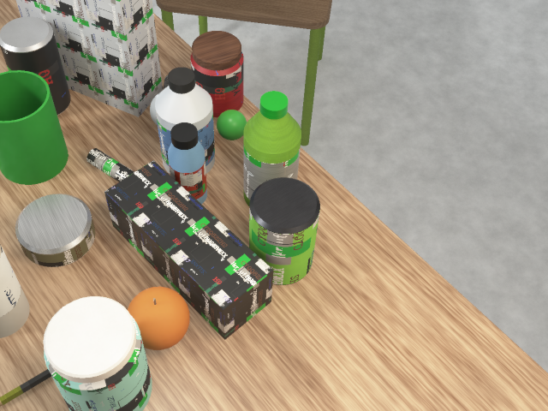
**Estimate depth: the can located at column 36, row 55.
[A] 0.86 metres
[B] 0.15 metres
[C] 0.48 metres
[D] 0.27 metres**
[A]

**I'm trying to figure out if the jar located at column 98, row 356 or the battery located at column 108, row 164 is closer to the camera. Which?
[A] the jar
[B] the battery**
[A]

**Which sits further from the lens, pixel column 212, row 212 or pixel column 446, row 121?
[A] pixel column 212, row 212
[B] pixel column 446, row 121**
[B]

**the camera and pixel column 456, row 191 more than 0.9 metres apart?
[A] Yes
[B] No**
[A]

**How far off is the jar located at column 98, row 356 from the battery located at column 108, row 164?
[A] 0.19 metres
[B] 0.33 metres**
[B]

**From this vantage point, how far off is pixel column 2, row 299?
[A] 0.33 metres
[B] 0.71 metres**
[B]

